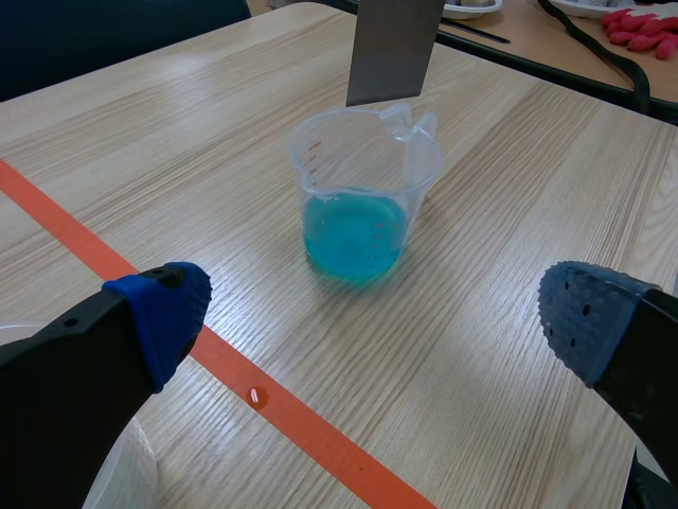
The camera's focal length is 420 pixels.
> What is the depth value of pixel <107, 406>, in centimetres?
8.2 centimetres.
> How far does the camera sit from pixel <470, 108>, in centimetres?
47.3 centimetres.
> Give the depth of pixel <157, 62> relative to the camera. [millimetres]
491 millimetres.
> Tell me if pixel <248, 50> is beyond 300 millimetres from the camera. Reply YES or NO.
YES.
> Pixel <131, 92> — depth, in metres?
0.441 metres.
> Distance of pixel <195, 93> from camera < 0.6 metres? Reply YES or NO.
YES.
